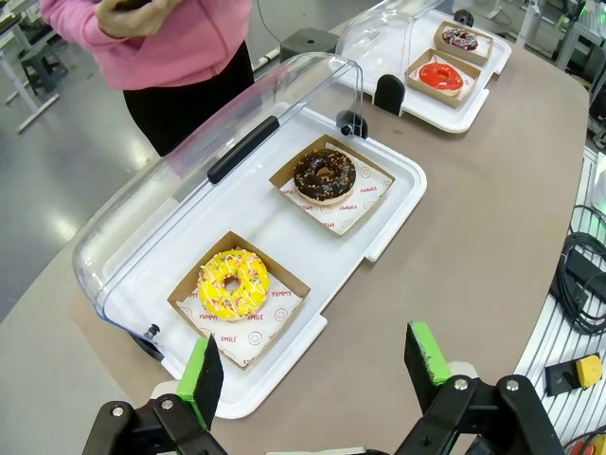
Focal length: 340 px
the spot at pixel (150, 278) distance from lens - 0.47 meters.
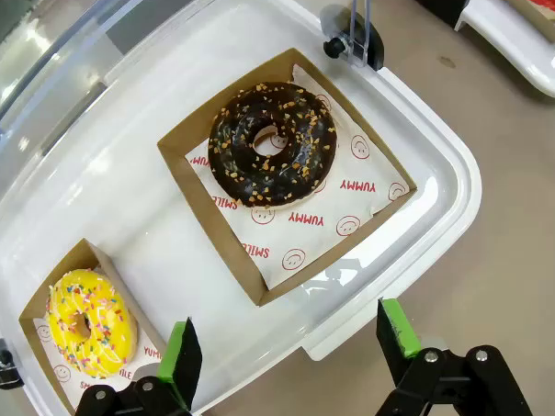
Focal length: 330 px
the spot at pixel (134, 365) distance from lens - 0.24 meters.
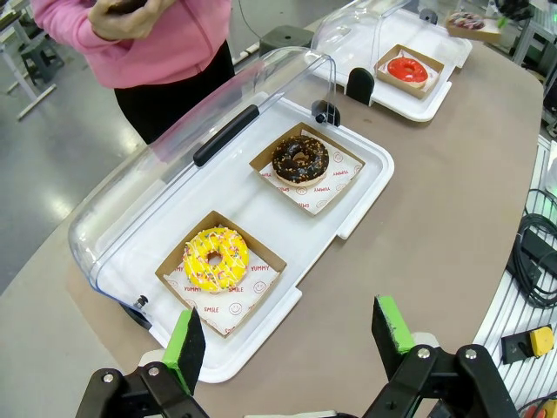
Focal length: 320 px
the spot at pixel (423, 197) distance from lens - 0.49 meters.
